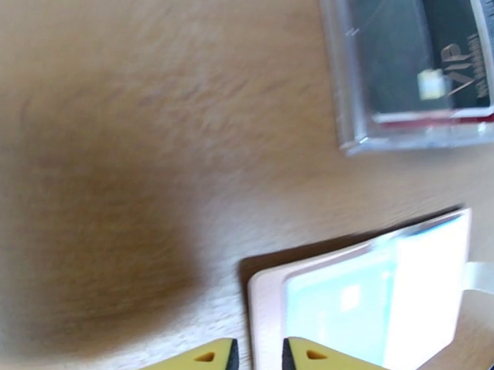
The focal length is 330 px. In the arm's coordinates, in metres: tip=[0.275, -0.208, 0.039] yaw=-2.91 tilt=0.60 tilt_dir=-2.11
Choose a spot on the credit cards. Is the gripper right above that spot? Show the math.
Credit cards: at (390, 37)
Spot straight below the gripper: (234, 306)
Error right in the picture ≈ 0.058 m
Error up in the picture ≈ 0.105 m
Picture right, in the arm's axes = (cos(yaw), sin(yaw)) = (cos(-2.91), sin(-2.91)) = (-0.973, -0.230)
Picture up, in the arm's axes = (-sin(yaw), cos(yaw)) = (0.230, -0.973)
Move = error right × picture right + error up × picture up = 0.058 × (-0.973, -0.230) + 0.105 × (0.230, -0.973) = (-0.032, -0.116) m
New position = tip + move = (0.275, -0.208) + (-0.032, -0.116) = (0.243, -0.324) m
Distance to move = √((-0.032)² + (-0.116)²) = 0.120 m
Lined up (within 0.02 m)? 0.120 ≥ 0.02, so no
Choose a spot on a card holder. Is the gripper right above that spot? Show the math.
Card holder: at (359, 303)
Spot straight below the gripper: (234, 306)
Error right in the picture ≈ 0.061 m
Error up in the picture ≈ -0.011 m
Picture right, in the arm's axes = (cos(yaw), sin(yaw)) = (cos(-2.91), sin(-2.91)) = (-0.973, -0.230)
Picture up, in the arm's axes = (-sin(yaw), cos(yaw)) = (0.230, -0.973)
Move = error right × picture right + error up × picture up = 0.061 × (-0.973, -0.230) + (-0.011) × (0.230, -0.973) = (-0.062, -0.003) m
New position = tip + move = (0.275, -0.208) + (-0.062, -0.003) = (0.213, -0.211) m
Distance to move = √((-0.062)² + (-0.003)²) = 0.062 m
Lined up (within 0.02 m)? 0.062 ≥ 0.02, so no
